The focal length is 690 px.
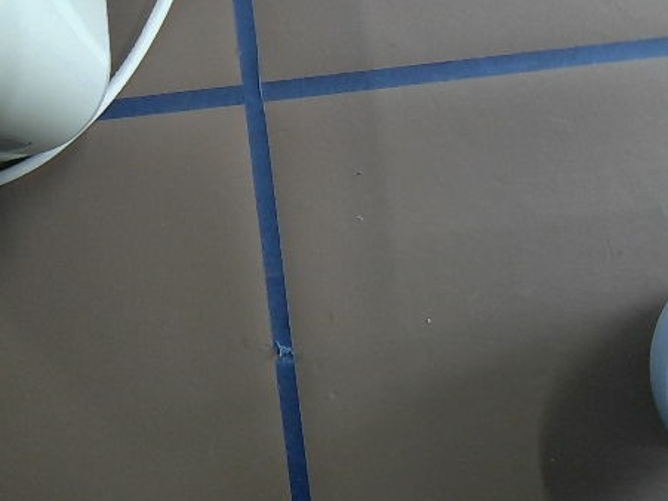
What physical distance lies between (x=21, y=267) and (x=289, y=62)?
172mm

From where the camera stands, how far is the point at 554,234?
0.36 meters

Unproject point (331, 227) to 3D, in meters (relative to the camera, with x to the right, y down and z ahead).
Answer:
(-0.002, -0.012, 0.354)

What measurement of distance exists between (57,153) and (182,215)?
7.0cm

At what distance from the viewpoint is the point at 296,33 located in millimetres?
349

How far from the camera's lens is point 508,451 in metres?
0.36

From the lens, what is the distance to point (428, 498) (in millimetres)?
361

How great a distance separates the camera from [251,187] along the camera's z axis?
1.150ft

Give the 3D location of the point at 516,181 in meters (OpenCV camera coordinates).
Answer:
(0.093, -0.035, 0.358)

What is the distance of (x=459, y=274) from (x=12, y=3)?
238 millimetres

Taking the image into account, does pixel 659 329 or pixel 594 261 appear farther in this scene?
pixel 594 261

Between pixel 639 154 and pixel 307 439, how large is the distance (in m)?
0.23

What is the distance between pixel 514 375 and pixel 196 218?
0.602 feet

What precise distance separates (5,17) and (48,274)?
16.7cm

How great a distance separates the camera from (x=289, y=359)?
354 mm

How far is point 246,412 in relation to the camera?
0.35m

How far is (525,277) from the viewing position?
1.181 ft

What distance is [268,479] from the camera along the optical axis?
0.36 metres

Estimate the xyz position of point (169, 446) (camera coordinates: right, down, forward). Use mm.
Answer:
(-85, 102, 352)

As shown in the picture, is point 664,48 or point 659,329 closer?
point 659,329
